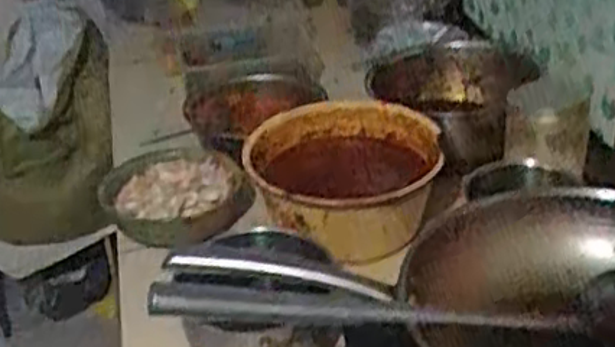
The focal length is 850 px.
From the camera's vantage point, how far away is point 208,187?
43.57 inches

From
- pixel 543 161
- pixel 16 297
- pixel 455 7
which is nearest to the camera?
pixel 543 161

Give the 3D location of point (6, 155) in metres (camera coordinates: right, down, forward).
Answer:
(-0.696, -0.042, 2.010)

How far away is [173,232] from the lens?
1086 mm

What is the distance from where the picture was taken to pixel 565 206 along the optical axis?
0.887 meters

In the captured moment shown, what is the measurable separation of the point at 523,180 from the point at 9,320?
5.937ft

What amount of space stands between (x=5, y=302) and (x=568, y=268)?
1867 mm

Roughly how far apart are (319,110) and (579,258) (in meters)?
0.412

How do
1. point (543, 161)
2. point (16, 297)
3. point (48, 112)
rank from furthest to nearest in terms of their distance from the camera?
1. point (16, 297)
2. point (48, 112)
3. point (543, 161)

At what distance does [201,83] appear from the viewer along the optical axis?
4.438 ft

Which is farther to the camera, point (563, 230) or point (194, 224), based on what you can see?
point (194, 224)

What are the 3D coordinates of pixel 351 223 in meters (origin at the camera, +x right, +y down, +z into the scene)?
(0.053, 0.059, 1.018)

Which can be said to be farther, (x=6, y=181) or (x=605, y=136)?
(x=6, y=181)

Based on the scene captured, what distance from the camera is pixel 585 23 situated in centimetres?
126.7

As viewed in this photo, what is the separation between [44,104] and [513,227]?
1431mm

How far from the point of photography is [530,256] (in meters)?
0.881

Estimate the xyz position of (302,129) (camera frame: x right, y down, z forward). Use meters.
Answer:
(-0.007, -0.060, 1.158)

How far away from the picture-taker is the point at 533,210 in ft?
2.924

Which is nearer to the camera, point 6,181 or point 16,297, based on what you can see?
point 6,181

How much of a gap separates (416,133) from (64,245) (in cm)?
119.5

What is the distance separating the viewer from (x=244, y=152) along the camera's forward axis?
3.751 ft

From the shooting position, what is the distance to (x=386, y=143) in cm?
120.4

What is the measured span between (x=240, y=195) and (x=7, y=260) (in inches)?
52.20
